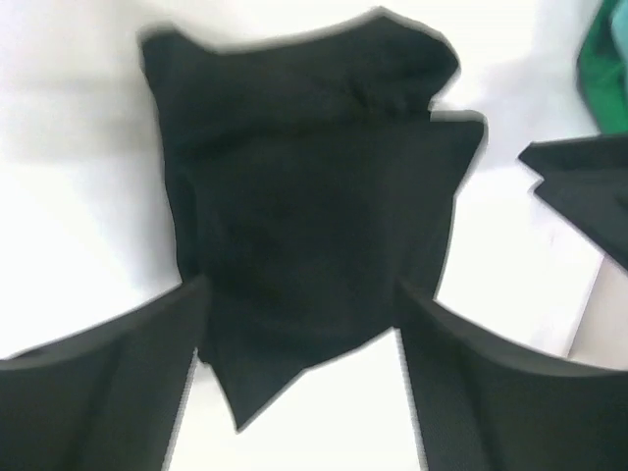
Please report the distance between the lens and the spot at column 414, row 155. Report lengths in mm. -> 267 millimeters
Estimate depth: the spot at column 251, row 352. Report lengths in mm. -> 252 millimeters
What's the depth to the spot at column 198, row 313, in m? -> 0.140 meters
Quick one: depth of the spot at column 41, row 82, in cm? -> 15.9 centimeters
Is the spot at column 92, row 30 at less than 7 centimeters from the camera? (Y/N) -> N
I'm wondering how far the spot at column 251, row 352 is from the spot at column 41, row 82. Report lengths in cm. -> 18.3 centimeters
